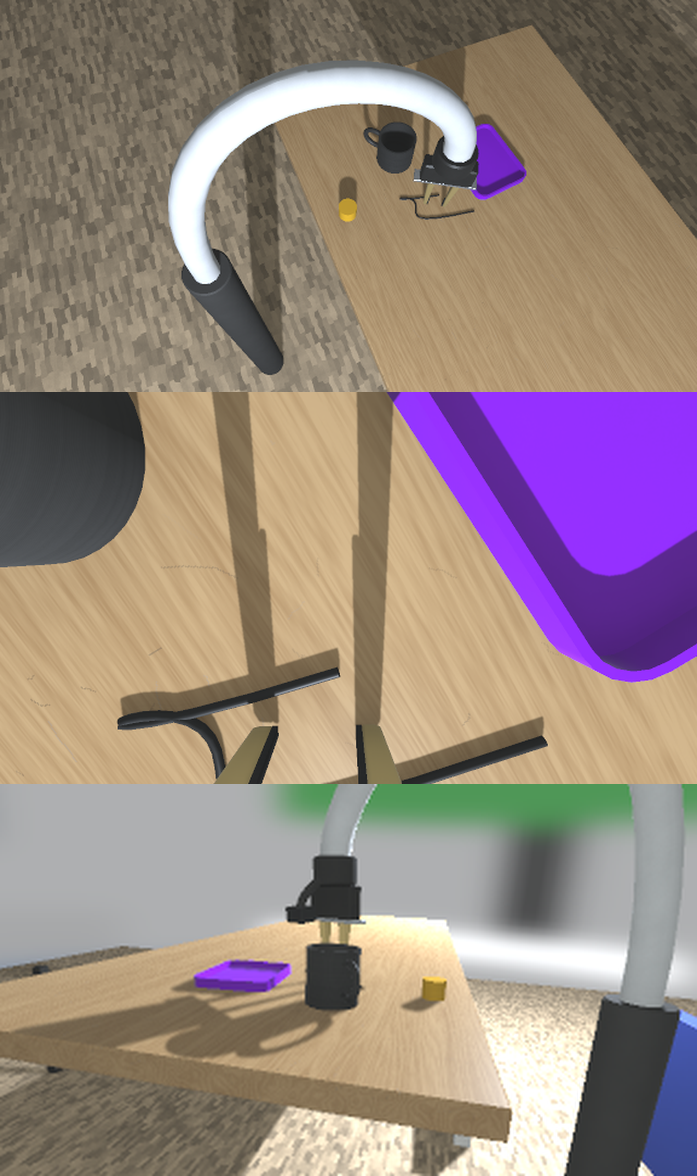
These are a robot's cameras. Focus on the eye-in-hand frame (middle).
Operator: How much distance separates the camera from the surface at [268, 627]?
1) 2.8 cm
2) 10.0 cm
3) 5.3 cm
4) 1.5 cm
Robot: 2
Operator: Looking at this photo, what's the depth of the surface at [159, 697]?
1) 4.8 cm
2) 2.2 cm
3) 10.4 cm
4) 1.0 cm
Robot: 3
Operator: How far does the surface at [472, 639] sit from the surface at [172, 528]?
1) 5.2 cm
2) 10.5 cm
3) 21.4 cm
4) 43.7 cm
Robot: 2
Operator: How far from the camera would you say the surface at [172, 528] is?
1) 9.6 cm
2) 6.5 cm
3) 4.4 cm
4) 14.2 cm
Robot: 1
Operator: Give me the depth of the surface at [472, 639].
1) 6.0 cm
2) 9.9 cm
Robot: 2
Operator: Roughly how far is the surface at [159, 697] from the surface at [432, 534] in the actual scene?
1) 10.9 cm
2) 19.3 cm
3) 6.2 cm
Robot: 1
